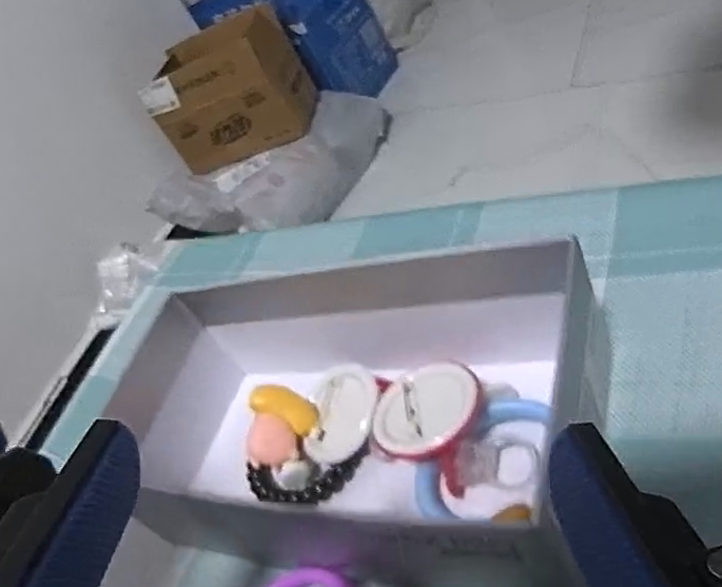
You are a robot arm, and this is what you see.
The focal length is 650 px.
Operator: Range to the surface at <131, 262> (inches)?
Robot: 43.5 in
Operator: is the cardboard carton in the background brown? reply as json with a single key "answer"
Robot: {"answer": "yes"}
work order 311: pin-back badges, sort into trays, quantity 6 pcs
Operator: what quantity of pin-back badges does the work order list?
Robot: the work order lists 6 pcs.
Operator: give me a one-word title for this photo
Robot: trinkets
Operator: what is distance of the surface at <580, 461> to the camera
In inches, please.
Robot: 3.9 in
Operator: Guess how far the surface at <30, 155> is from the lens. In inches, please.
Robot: 40.1 in
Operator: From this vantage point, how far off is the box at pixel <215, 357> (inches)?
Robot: 11.9 in
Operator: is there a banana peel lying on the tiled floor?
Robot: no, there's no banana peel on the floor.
